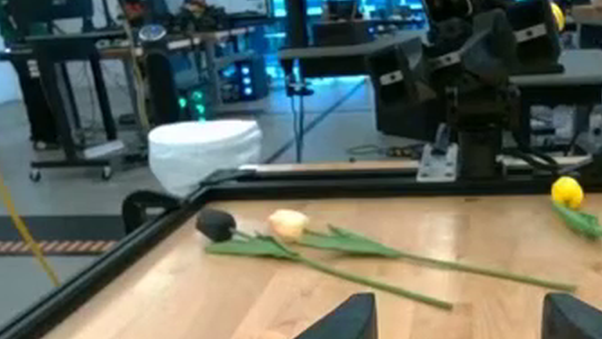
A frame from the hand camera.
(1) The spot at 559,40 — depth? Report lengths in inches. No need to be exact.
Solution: Roughly 21 in from the viewpoint.
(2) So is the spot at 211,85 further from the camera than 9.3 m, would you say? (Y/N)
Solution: N
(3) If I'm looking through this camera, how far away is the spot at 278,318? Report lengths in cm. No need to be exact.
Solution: Maybe 49 cm.
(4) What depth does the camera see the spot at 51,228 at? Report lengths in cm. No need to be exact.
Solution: 381 cm, roughly.
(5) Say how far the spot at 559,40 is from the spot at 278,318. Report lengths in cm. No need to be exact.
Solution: Around 36 cm.
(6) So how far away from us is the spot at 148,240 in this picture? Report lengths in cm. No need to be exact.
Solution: Roughly 68 cm from the viewpoint.
